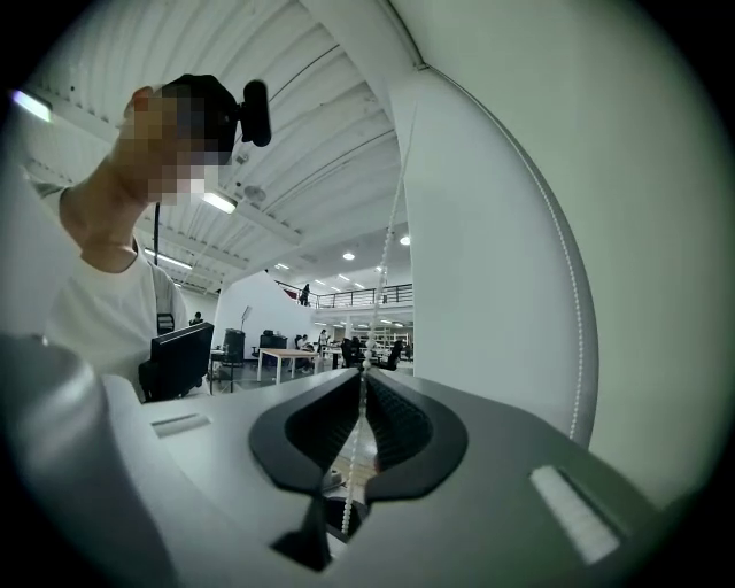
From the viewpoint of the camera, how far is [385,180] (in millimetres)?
1435

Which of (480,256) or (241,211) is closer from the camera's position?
(480,256)

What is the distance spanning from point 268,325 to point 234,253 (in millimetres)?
1972

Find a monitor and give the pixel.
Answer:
[177, 356]

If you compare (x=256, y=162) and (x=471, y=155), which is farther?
(x=256, y=162)

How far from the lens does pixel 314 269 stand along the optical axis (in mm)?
3871

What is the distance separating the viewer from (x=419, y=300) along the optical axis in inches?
8.19

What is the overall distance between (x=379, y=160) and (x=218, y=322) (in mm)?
4454

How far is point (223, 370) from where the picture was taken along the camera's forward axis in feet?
9.229

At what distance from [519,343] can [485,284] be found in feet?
0.242

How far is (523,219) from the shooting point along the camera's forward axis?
159 millimetres

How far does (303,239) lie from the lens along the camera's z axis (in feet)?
7.260

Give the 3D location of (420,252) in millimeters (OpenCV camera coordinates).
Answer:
(71, -50, 223)

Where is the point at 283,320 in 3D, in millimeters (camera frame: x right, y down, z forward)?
(-2156, 813, 4142)

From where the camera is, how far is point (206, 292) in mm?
3571

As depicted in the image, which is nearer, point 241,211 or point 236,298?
point 241,211

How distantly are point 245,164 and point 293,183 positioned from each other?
49.0 cm

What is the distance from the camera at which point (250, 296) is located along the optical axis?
12.366 feet
